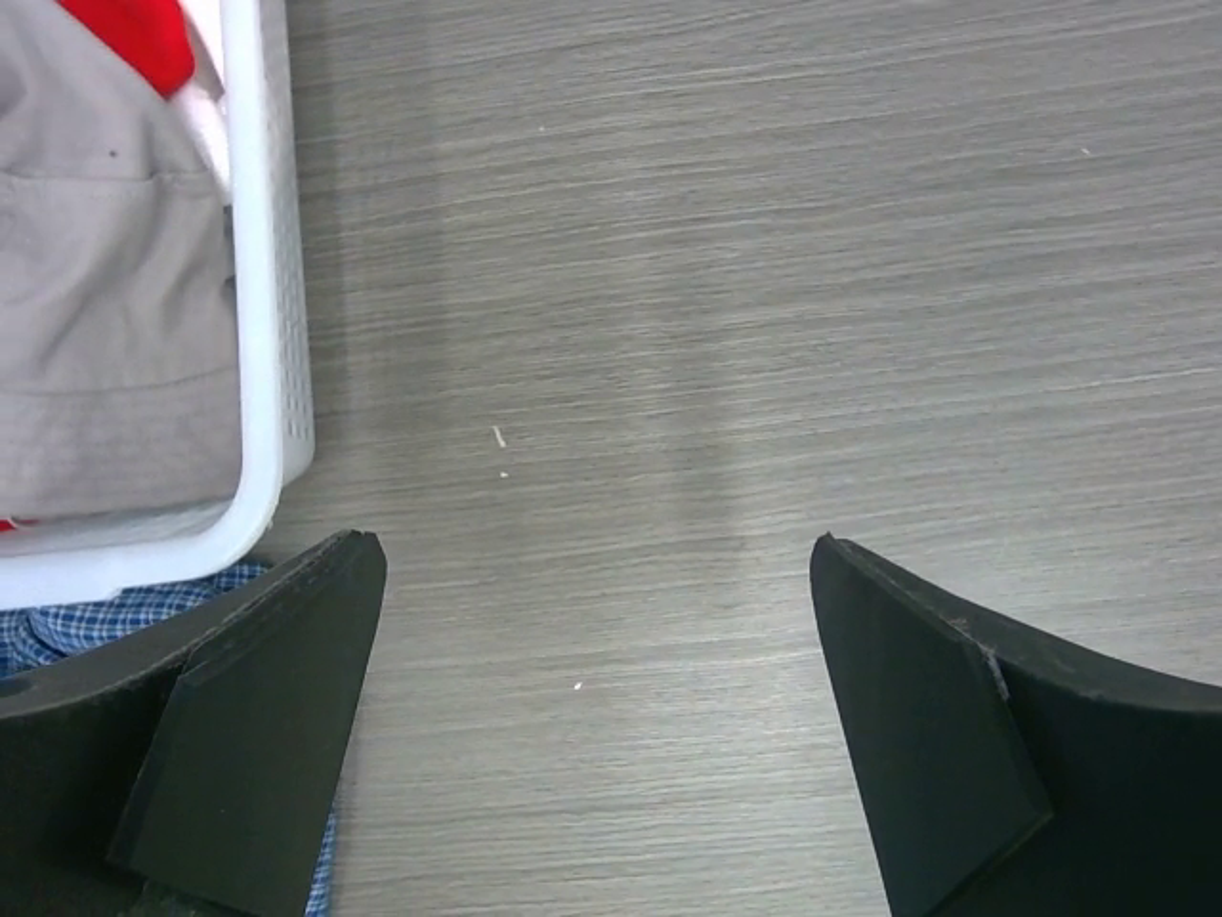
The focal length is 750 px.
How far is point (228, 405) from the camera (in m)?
0.311
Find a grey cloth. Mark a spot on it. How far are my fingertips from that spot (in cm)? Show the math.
Where the fingertips would meet: pixel (595, 554), depth ≈ 14.9 cm
Grey cloth: pixel (121, 409), depth ≈ 28.9 cm
Forward = object depth - fingertip depth = 28.9 - 14.9 = 14.0 cm
Right of the fingertips ≈ -18.8 cm
Down from the fingertips ≈ -3.9 cm
Total distance = sqrt(forward^2 + right^2 + down^2) = sqrt(14.0^2 + (-18.8)^2 + (-3.9)^2) = 23.8 cm
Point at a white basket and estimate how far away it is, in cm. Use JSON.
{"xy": [52, 562], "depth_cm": 25.0}
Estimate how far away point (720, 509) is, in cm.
33.9
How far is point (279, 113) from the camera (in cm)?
31.8
